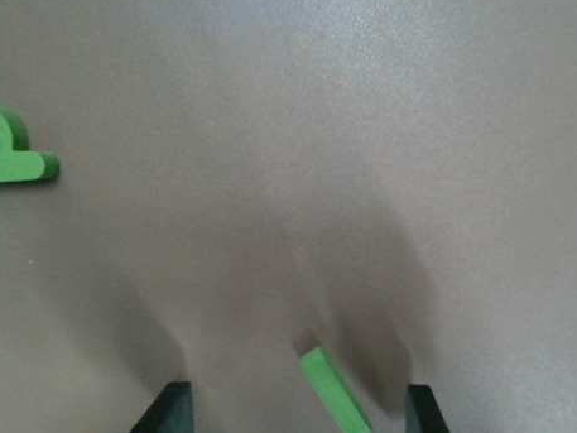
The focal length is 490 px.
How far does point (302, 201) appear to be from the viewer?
153 millimetres

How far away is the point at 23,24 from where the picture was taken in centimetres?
15.8

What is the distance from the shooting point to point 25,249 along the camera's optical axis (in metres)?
0.164

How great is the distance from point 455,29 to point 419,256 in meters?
0.070

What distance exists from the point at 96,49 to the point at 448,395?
0.156 m

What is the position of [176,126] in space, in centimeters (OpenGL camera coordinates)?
(-3.4, 2.8, -15.6)

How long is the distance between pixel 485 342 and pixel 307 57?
0.106 m

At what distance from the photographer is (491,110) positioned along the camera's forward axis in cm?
14.5

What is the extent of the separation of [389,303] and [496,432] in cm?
5.6

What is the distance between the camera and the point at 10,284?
0.166 metres

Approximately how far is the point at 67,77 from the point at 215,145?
0.165 feet

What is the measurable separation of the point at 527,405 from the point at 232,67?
143mm

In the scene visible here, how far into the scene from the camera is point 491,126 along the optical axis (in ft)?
0.477

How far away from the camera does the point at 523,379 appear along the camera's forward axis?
0.150 meters

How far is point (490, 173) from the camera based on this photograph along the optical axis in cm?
14.6

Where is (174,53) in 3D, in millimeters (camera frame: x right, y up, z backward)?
(-34, 50, -154)

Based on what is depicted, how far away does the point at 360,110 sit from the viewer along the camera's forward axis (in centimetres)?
14.9

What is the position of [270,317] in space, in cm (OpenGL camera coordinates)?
(-0.5, -3.2, -15.7)
